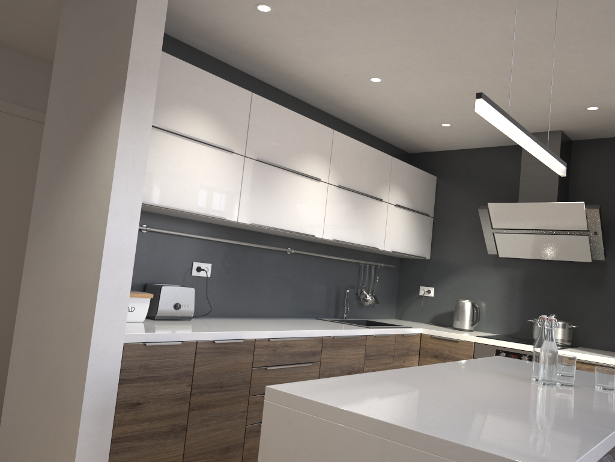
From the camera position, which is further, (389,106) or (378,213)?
(378,213)

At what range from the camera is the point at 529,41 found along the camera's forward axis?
276 cm

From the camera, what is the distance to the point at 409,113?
4121 millimetres

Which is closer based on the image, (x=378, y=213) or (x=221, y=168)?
(x=221, y=168)

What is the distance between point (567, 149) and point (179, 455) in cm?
363

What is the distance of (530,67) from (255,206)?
1800 millimetres

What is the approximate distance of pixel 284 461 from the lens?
1.46 meters

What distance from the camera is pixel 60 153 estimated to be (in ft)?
8.51

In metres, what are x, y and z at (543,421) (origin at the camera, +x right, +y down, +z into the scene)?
(0.64, 0.52, 1.45)

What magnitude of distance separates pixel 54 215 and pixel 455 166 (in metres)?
3.61

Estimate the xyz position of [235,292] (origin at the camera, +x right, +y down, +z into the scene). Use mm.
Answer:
(-488, 411, 3589)

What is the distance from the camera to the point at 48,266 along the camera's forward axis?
2515 millimetres

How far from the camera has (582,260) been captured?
13.5 feet

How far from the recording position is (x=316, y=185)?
3.72 m

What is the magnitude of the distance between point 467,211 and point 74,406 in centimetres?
371

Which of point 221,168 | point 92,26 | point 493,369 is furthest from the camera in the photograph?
point 221,168

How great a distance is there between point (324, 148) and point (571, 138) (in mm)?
2087

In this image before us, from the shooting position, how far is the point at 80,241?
2.35 metres

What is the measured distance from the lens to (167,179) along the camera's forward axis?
2.78m

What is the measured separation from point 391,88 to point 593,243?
1.94 metres

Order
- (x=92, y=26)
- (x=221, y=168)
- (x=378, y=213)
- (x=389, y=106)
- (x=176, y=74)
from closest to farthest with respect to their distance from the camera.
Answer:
(x=92, y=26), (x=176, y=74), (x=221, y=168), (x=389, y=106), (x=378, y=213)

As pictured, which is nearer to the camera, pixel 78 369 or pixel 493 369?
pixel 78 369

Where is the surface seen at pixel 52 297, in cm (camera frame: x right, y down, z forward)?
(-117, 31, 245)
